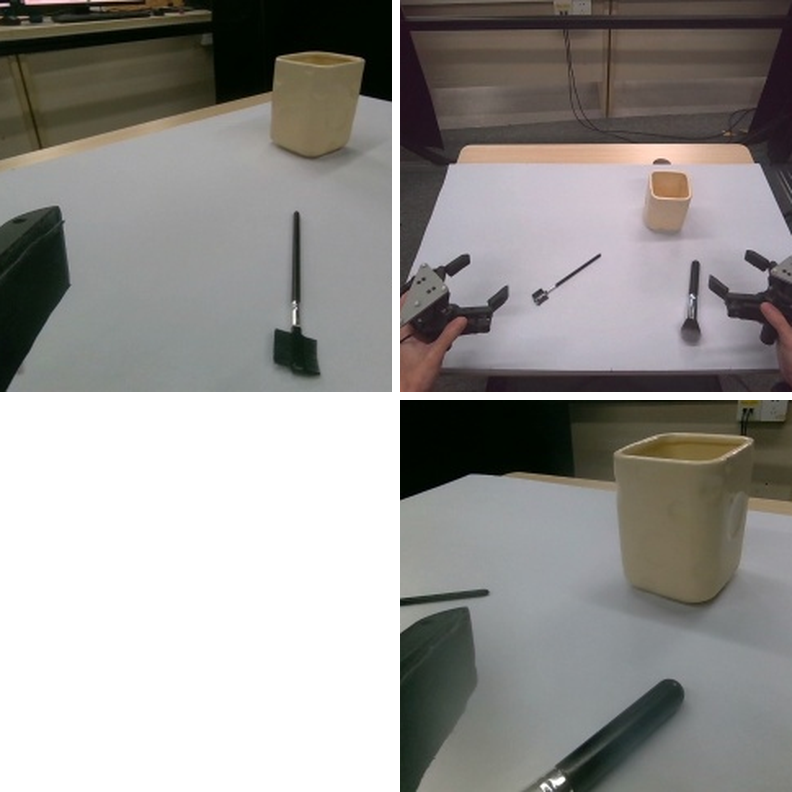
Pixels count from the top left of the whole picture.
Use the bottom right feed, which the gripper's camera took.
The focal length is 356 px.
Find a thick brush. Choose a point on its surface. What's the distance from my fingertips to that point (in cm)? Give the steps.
Where the fingertips would meet: pixel (641, 615), depth ~ 11.2 cm
Thick brush: pixel (611, 739), depth ~ 17.0 cm
Ahead = object depth - fingertip depth = 17.0 - 11.2 = 5.8 cm
Right of the fingertips ~ -1.0 cm
Down from the fingertips ~ 6.2 cm
Straight-line distance = sqrt(ahead**2 + right**2 + down**2) = sqrt(5.8**2 + (-1.0)**2 + 6.2**2) = 8.5 cm
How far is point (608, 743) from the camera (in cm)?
16.8
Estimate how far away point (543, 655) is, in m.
0.243
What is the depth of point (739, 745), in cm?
17.5
